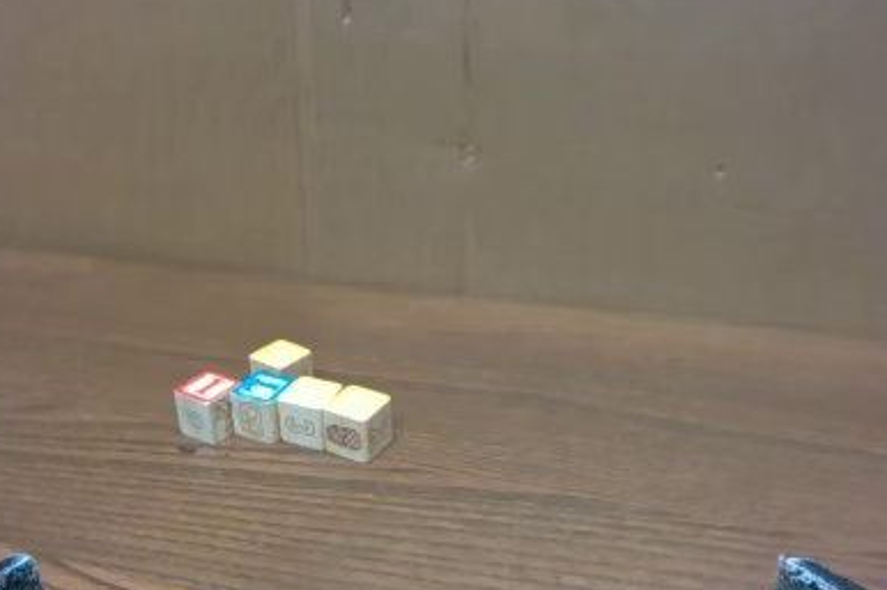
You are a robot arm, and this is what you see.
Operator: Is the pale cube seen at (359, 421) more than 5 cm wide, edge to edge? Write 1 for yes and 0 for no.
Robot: 0
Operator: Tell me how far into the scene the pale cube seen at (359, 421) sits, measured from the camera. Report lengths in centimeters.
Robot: 41.9
